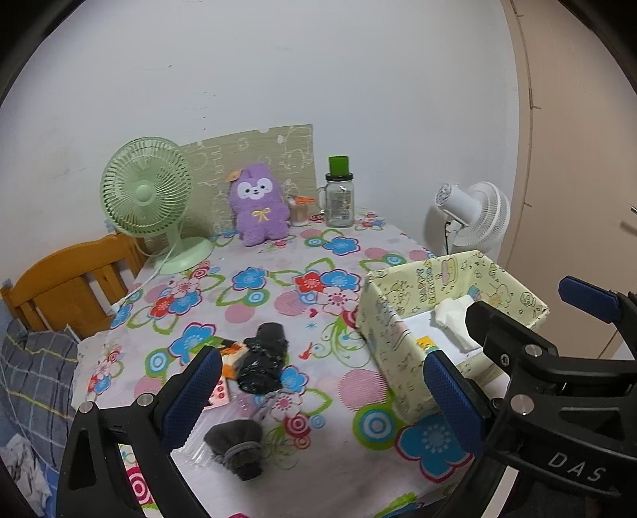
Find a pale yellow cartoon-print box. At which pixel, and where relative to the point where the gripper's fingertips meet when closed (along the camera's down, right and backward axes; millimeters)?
[382, 315], offset (2, 62, -110)

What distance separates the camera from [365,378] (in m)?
0.28

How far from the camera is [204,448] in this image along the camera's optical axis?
0.651 ft

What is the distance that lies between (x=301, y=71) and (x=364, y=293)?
25.48 inches

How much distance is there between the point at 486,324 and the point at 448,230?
797 mm

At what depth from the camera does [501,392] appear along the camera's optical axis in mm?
219

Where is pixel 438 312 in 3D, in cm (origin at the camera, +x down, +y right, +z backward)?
(4.7, 16.3, -31.4)

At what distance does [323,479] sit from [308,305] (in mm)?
264

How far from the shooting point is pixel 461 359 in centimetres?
26.9

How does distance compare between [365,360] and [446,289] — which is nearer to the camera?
[365,360]

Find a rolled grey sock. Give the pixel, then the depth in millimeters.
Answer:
(237, 442), 182 millimeters

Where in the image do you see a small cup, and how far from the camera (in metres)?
(299,211), 0.651 metres

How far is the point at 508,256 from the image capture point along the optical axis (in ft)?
3.51

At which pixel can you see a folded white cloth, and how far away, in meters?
(452, 315), 0.297 meters

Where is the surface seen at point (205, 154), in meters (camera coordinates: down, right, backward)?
(-0.342, -0.320, -0.559)

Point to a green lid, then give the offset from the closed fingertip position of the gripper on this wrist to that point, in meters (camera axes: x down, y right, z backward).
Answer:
(339, 165), offset (-0.317, 0.045, -0.437)

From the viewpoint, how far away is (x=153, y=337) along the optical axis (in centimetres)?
34.0

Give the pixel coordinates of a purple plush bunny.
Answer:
(261, 203)

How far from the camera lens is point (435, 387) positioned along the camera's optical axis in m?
0.09

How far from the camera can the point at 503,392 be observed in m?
0.22

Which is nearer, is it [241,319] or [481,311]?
[481,311]

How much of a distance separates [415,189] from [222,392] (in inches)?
34.04

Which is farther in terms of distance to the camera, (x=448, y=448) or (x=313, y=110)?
(x=313, y=110)
